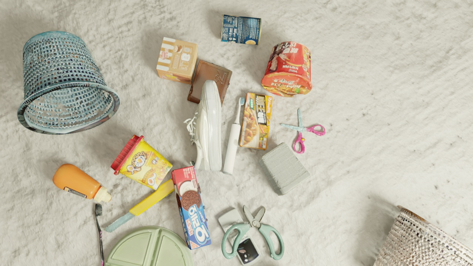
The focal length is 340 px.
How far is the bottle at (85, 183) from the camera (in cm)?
87.2
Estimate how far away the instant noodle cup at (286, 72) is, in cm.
92.9
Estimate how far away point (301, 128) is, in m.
0.955
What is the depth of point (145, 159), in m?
0.813
